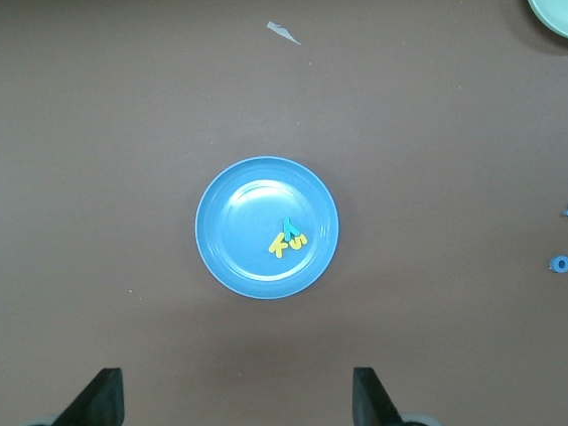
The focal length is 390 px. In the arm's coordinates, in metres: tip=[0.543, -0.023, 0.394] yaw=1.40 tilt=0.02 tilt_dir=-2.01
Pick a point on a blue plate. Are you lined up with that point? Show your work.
Blue plate: pixel (264, 198)
Spot straight below the gripper: (262, 249)
Error right in the image ≈ 0.004 m
Error up in the image ≈ 0.072 m
Image right, in the arm's axes = (cos(yaw), sin(yaw)) = (cos(1.40), sin(1.40)) = (0.170, 0.985)
Image up, in the arm's axes = (-sin(yaw), cos(yaw)) = (-0.985, 0.170)
Move = error right * image right + error up * image up = 0.004 * (0.170, 0.985) + 0.072 * (-0.985, 0.170) = (-0.070, 0.016) m
Target = tip + move = (0.543, -0.023) + (-0.070, 0.016) = (0.473, -0.007) m
Distance to move = sqrt((-0.070)^2 + 0.016^2) = 0.072 m
Lined up (within 0.02 m)? 0.072 >= 0.02, so no
